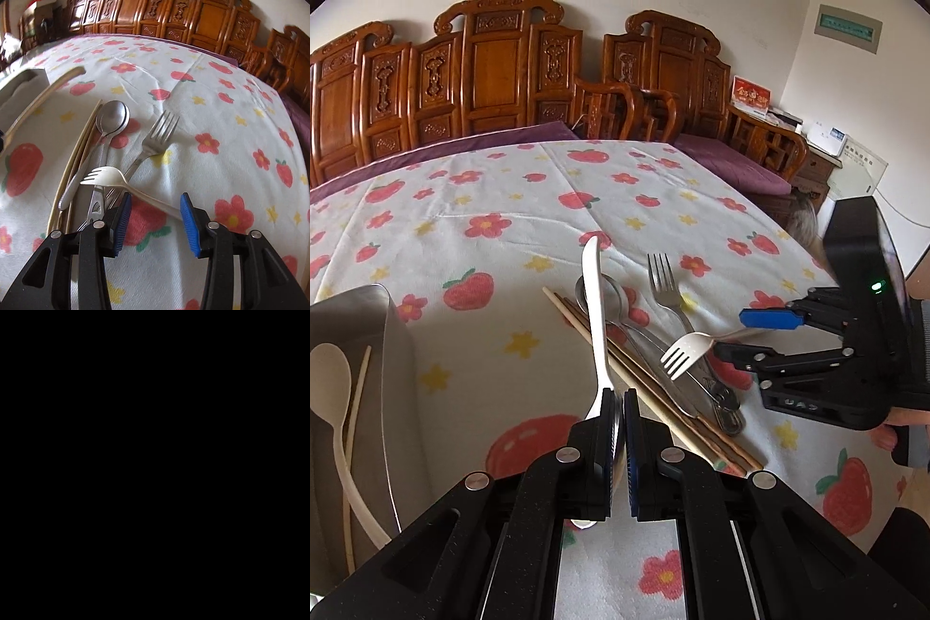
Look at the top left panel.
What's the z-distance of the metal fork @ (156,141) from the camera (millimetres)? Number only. 170
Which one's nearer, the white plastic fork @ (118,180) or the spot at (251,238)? spot at (251,238)
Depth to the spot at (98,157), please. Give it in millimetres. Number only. 151
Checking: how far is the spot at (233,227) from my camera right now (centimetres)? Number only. 12.3
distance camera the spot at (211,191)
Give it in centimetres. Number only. 14.4
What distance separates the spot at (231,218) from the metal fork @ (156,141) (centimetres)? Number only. 12.1
